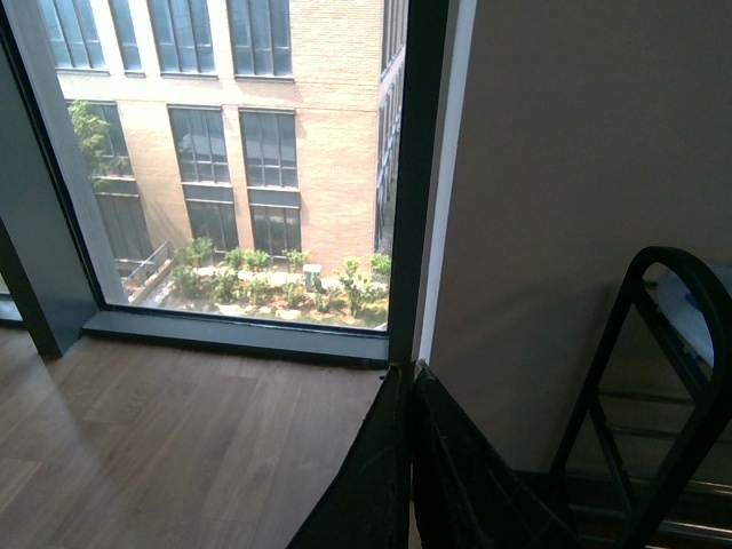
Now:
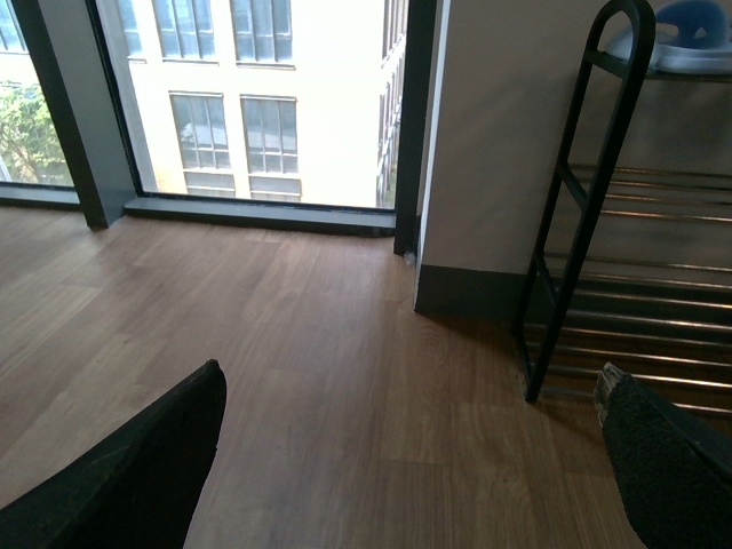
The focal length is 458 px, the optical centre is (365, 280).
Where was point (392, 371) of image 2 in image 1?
hidden
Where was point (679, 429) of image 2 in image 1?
on the gripper
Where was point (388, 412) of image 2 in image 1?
hidden
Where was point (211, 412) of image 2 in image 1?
on the gripper
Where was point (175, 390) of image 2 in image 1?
on the gripper
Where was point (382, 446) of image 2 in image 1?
hidden
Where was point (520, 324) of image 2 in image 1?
hidden
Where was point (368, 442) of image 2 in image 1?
hidden
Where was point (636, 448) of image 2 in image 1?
on the gripper
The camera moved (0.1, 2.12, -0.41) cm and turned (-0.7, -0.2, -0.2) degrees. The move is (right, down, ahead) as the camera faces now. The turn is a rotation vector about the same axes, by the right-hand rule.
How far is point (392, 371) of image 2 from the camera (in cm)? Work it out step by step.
In image 1: hidden, so can't triangulate
Estimated depth ≈ 79.1 cm
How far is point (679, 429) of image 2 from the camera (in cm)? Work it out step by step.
In image 1: it moves with the camera, so can't triangulate
Estimated depth ≈ 7.5 cm
